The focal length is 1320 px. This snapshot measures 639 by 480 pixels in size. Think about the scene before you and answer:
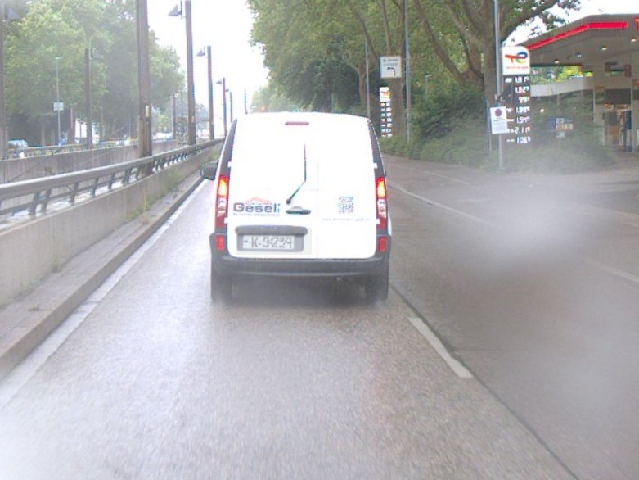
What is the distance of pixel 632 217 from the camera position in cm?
2362

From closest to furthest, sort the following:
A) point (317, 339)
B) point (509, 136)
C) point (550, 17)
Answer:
point (317, 339) → point (509, 136) → point (550, 17)

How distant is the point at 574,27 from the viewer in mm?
58070

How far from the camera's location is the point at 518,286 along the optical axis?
1472 centimetres

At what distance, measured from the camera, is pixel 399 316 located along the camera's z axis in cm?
1202

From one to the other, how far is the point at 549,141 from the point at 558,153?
6095 millimetres

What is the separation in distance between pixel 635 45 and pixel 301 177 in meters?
53.9

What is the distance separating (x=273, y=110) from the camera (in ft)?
39.3

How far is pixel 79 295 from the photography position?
12511 mm

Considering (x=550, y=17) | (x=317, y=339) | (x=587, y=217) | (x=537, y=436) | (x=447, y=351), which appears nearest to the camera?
(x=537, y=436)

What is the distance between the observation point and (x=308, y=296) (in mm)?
11997

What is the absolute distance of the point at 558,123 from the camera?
1902 inches

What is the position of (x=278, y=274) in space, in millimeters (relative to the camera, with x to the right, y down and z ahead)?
(-366, 296, 11956)

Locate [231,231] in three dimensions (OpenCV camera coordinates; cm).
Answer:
(-79, -8, 1196)

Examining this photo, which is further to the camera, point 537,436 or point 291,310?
point 291,310

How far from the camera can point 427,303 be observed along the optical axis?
13.1 meters

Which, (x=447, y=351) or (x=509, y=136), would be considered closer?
(x=447, y=351)

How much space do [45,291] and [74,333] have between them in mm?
1821

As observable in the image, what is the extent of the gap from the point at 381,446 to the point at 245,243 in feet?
6.93

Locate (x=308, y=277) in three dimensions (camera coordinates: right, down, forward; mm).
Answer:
(-106, 317, 11947)

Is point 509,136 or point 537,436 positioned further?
point 509,136

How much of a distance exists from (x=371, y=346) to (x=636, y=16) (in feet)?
155

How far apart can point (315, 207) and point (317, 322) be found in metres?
0.99
